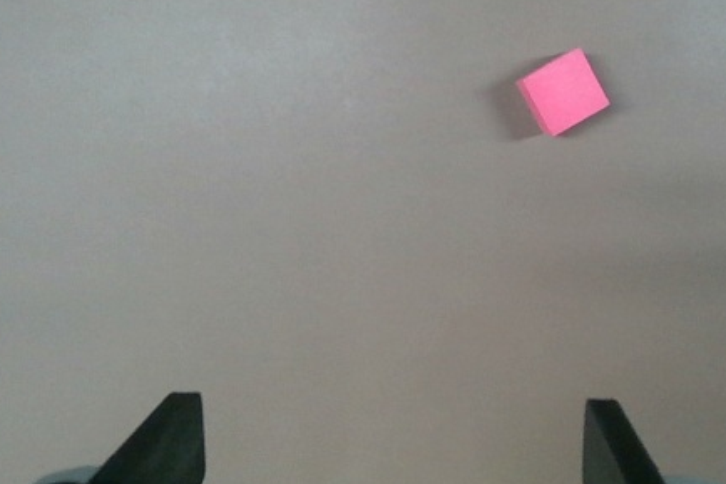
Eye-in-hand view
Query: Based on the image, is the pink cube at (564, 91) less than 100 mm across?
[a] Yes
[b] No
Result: a
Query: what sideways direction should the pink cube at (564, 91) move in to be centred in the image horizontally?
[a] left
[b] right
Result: a
